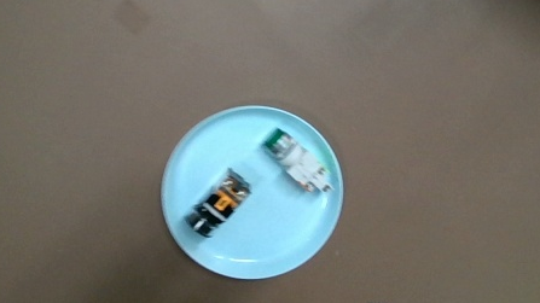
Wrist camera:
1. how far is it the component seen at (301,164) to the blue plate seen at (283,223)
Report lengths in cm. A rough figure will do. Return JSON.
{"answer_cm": 8}
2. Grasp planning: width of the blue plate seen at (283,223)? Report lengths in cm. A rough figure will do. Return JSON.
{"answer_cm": 19}
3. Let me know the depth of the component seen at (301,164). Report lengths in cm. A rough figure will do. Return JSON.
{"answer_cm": 46}
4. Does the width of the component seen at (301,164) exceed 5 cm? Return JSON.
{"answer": false}
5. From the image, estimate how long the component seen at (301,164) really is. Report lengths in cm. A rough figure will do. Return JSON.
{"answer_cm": 8}
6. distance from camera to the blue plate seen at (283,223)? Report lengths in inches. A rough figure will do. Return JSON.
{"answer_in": 20}
